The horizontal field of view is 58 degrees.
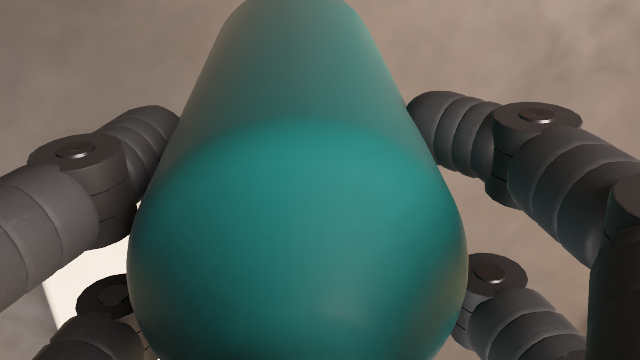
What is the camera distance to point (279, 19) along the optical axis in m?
0.149

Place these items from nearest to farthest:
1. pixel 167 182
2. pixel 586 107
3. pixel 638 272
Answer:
pixel 638 272 → pixel 167 182 → pixel 586 107

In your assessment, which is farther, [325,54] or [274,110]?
[325,54]

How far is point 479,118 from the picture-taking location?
111 mm

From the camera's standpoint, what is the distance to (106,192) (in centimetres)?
9.9

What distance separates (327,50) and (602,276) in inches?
2.94

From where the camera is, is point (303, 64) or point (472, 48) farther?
point (472, 48)

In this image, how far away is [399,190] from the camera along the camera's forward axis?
8.4 centimetres

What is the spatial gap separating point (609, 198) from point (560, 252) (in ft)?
1.394

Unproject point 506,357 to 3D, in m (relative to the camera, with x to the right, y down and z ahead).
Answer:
(0.036, 0.034, 0.109)

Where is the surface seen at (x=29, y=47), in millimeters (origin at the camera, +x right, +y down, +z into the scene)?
(-189, -86, 373)

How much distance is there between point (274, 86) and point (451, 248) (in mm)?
41

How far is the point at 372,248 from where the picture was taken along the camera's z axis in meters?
0.079

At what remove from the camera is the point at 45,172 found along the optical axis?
93mm

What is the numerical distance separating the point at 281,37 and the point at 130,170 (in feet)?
0.158

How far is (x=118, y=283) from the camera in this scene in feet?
0.416

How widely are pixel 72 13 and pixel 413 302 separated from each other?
35.3 centimetres

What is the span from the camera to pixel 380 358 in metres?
0.074

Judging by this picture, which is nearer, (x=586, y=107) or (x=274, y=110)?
(x=274, y=110)

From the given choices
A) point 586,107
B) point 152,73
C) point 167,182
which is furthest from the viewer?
point 586,107

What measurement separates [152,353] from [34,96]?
320 mm

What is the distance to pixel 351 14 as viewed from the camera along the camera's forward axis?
0.597 feet

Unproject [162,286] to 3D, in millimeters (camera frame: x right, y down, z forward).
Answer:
(-23, 16, 84)
